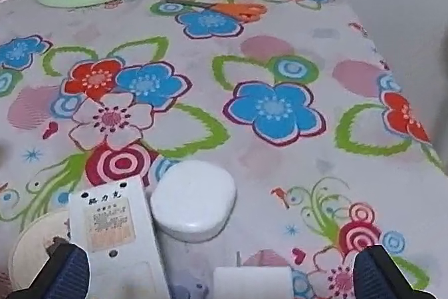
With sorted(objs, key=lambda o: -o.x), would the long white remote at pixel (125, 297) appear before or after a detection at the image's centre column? After.
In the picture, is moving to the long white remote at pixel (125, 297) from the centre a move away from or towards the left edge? Towards.
